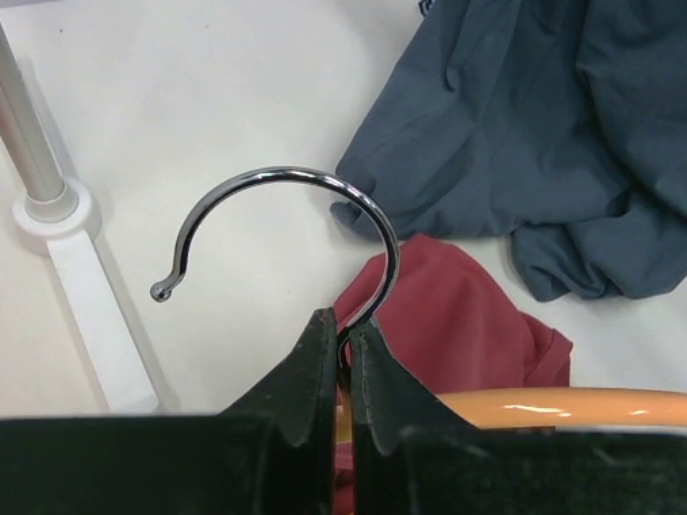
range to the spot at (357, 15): 0.596 metres
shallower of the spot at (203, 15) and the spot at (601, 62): the spot at (601, 62)
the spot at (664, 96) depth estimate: 0.400 metres
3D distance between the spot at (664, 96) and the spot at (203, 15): 0.443 metres
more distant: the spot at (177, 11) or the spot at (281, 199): the spot at (177, 11)
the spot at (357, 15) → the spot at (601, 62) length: 0.276 metres
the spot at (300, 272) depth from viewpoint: 0.421 metres
